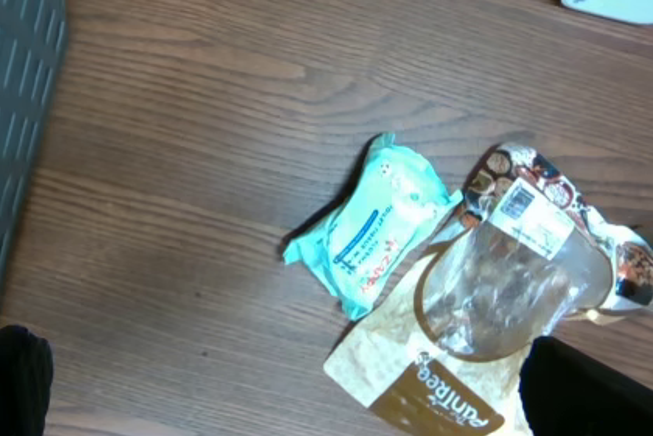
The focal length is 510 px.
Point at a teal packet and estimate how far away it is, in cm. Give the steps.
Pixel: (353, 246)
Edge pixels: (324, 284), (425, 160)
Apparent size = sqrt((425 - 324)^2 + (284 - 160)^2) = 160 px
Physical size ≈ 11.6 cm
Distance = focal length * physical size / apparent size = 510 * 11.6 / 160 = 37.0 cm
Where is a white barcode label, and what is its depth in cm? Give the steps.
Pixel: (530, 218)
Edge pixels: (502, 198), (565, 240)
Apparent size = sqrt((565 - 502)^2 + (240 - 198)^2) = 76 px
Physical size ≈ 5.1 cm
Distance = focal length * physical size / apparent size = 510 * 5.1 / 76 = 34.2 cm
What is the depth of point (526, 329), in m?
0.355
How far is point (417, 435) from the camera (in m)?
0.364
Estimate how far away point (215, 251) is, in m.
0.379
